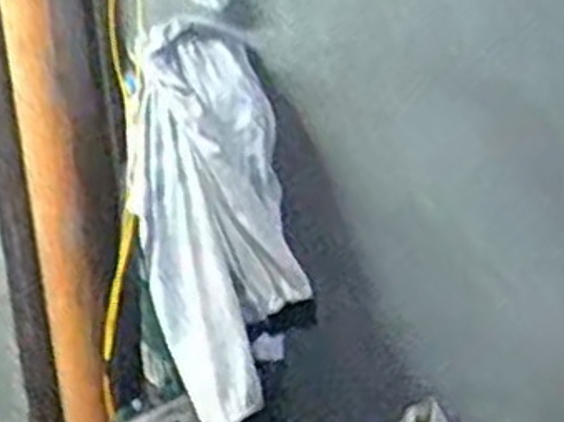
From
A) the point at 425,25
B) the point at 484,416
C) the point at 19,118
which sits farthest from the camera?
the point at 19,118

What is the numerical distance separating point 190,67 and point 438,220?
1.421 ft

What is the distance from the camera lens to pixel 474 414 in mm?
1532

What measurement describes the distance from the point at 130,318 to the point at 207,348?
0.152 meters

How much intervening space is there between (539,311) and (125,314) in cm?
65.7

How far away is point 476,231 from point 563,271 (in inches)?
6.13

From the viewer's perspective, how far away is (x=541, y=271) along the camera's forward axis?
157.7cm

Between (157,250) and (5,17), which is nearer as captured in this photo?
(157,250)

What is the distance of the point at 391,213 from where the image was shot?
155.0 cm

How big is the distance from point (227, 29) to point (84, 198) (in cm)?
40.8

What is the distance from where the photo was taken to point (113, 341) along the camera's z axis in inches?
60.93

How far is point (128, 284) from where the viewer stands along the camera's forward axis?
1.501m

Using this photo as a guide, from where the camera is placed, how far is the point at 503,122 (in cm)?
140.5

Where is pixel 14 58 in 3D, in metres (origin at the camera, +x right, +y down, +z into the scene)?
(-0.423, -0.241, 1.668)

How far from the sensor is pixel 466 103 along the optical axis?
142.0cm

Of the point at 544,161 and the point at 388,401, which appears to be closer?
the point at 544,161

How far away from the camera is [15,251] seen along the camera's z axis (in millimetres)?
1751

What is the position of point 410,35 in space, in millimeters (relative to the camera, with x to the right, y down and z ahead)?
(174, -239, 1392)

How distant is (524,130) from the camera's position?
1393mm

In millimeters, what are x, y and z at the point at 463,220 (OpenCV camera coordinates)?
(273, 14, 1536)

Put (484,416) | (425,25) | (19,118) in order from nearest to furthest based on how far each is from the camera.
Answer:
(425,25), (484,416), (19,118)

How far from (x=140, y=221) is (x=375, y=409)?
1.505ft

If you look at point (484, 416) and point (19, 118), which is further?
point (19, 118)
